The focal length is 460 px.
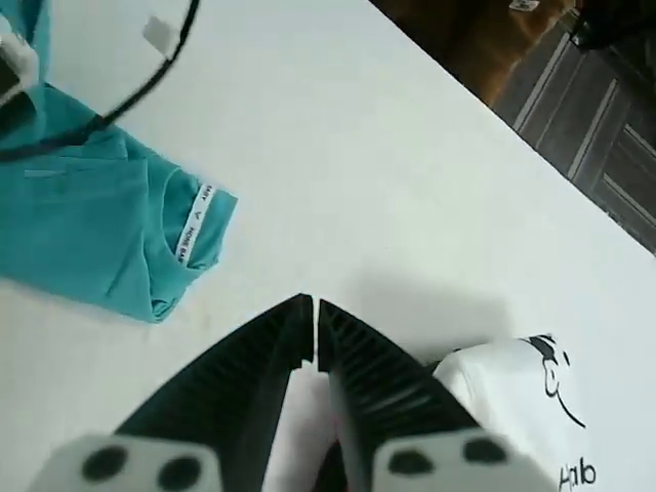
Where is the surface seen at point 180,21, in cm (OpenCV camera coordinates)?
(-12.1, -17.4, 35.8)

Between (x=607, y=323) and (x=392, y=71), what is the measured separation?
0.310 metres

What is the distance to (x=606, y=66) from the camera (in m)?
1.602

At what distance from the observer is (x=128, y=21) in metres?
0.344

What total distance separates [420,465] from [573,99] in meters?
1.694

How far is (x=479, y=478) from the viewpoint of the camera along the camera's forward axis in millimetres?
71

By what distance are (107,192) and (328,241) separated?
0.519 feet

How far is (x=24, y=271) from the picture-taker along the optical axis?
0.284 meters

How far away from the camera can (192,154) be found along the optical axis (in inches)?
13.39

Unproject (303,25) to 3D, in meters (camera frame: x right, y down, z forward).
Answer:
(-0.029, -0.188, 0.394)

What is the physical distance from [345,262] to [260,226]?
0.236 ft

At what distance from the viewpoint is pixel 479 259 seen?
405mm

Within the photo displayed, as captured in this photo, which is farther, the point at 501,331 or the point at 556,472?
the point at 501,331

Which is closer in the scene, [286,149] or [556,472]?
[556,472]

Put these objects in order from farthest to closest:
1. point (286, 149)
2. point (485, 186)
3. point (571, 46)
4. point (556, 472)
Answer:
point (571, 46) → point (485, 186) → point (286, 149) → point (556, 472)

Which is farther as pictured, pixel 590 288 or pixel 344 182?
pixel 590 288

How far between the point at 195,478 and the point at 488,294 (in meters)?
0.364

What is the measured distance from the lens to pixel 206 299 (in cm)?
32.3

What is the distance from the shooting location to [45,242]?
290 millimetres

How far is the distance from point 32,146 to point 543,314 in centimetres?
42.0

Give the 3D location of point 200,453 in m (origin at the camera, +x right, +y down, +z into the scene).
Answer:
(-0.022, 0.034, 0.076)

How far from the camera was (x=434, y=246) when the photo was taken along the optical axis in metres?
0.393

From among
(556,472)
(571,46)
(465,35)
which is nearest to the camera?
(556,472)
